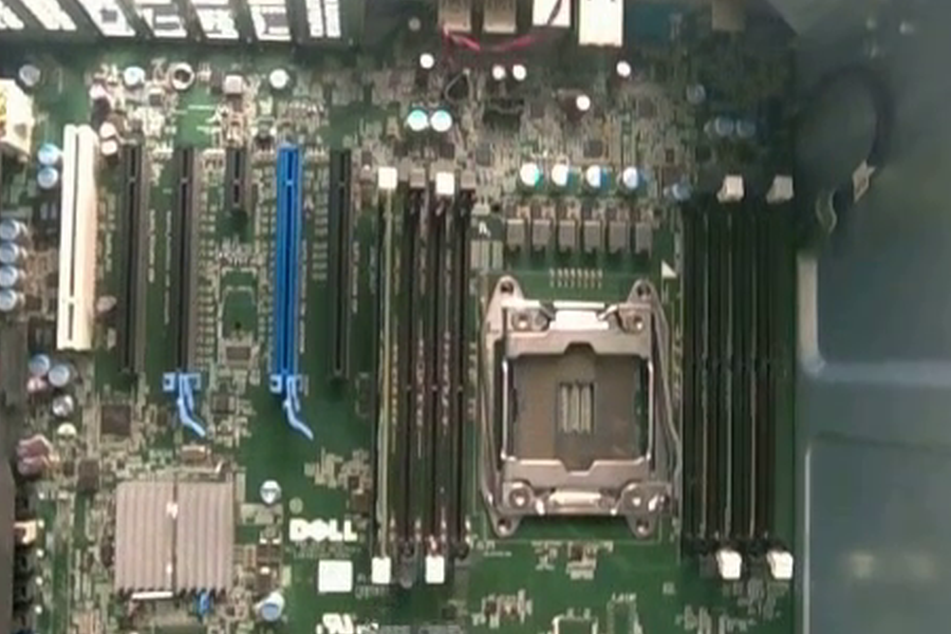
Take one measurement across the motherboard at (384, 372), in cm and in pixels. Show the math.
Physical span ≈ 31.0 cm
Opposite edges: (27, 371), (790, 375)
Span in the image = sqrt((790 - 27)^2 + (375 - 371)^2) = 763 px
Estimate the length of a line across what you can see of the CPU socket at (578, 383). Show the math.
Physical span ≈ 8.6 cm
Opposite edges: (577, 515), (580, 302)
Span in the image = sqrt((580 - 577)^2 + (515 - 302)^2) = 213 px
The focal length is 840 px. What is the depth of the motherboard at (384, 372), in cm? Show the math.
Depth = focal length * physical span / span in the image = 840 * 31.0 / 763 = 34.1 cm
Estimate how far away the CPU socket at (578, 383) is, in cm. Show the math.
Depth = focal length * physical span / span in the image = 840 * 8.6 / 213 = 33.9 cm
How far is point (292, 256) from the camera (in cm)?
33.3
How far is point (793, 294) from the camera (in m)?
0.348
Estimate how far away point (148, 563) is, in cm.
32.5
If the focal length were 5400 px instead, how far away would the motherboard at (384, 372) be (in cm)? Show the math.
Depth = focal length * physical span / span in the image = 5400 * 31.0 / 763 = 219.4 cm
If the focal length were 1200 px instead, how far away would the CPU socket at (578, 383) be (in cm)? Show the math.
Depth = focal length * physical span / span in the image = 1200 * 8.6 / 213 = 48.5 cm
